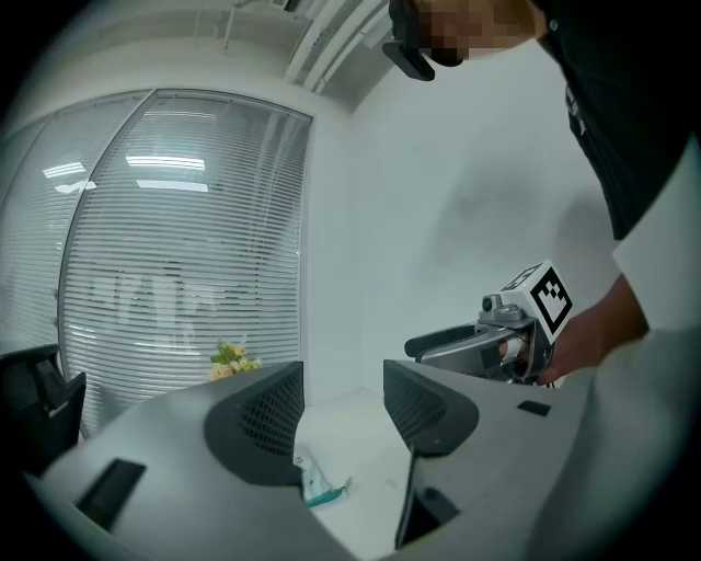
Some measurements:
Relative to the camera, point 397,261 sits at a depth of sixty-seven centimetres.
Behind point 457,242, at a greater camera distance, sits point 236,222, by ten centimetres.
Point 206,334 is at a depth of forty-seven centimetres.
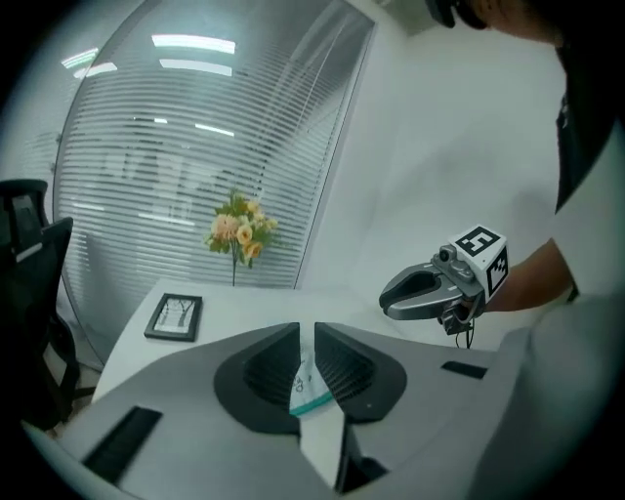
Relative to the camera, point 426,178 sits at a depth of forty-eight centimetres.
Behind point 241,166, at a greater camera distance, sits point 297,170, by eight centimetres.
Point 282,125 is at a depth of forty-one centimetres.
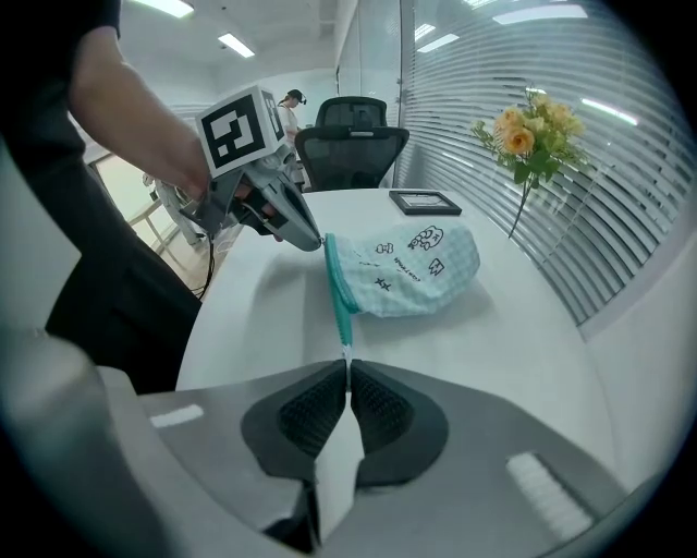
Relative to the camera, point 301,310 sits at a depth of nineteen centimetres.
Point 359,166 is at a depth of seventy-six centimetres.
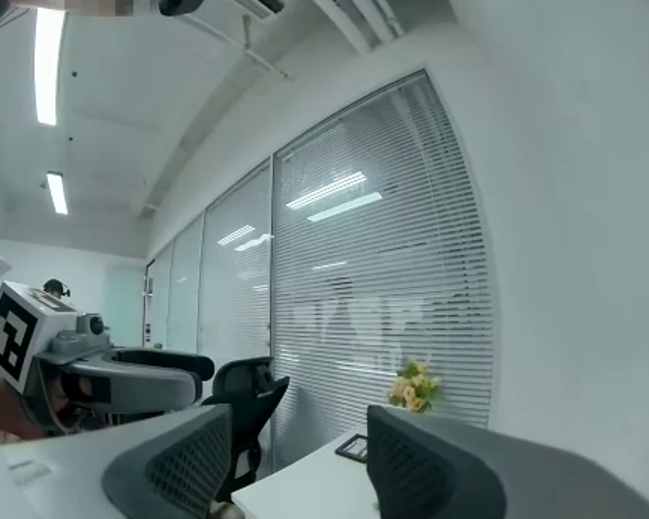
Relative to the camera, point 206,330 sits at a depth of one hundred eighty-seven centimetres.
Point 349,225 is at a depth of one hundred sixteen centimetres.
